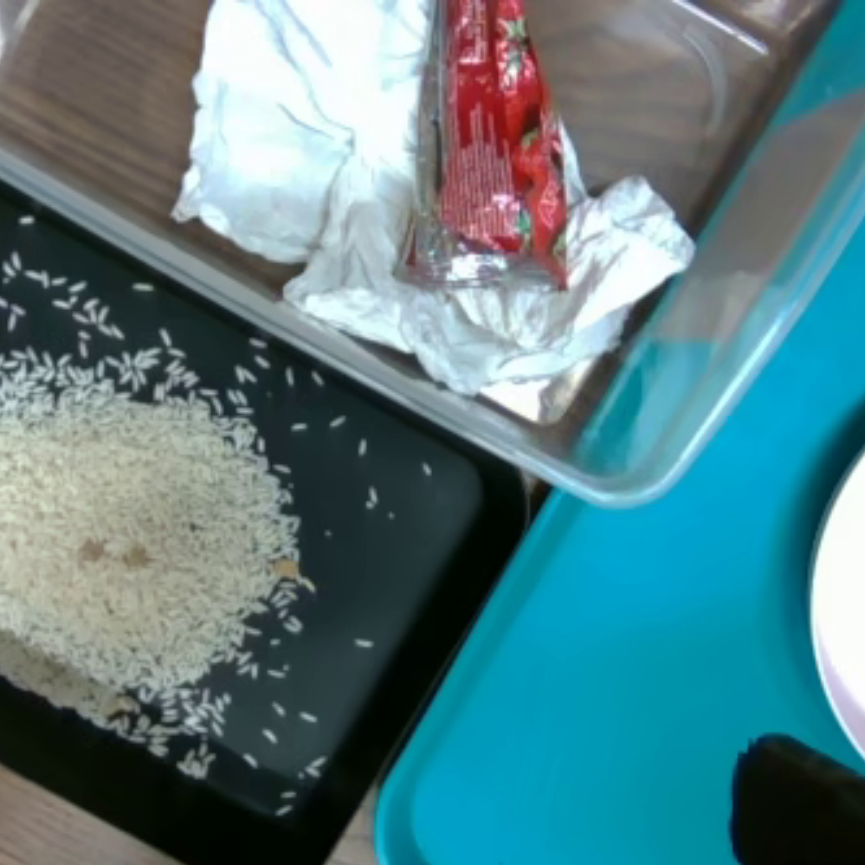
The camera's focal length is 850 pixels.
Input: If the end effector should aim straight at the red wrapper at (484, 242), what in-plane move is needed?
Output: 4.6 centimeters right and 2.1 centimeters up
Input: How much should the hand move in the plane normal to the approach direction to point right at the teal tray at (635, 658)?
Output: 11.5 centimeters right and 13.6 centimeters down
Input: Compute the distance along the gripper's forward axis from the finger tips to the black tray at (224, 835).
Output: 16.3 centimeters
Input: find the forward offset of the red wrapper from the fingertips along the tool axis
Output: 19.3 centimeters
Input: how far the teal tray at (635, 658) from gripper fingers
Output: 26.0 centimeters
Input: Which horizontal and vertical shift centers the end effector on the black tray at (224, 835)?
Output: 4.4 centimeters left and 20.2 centimeters down
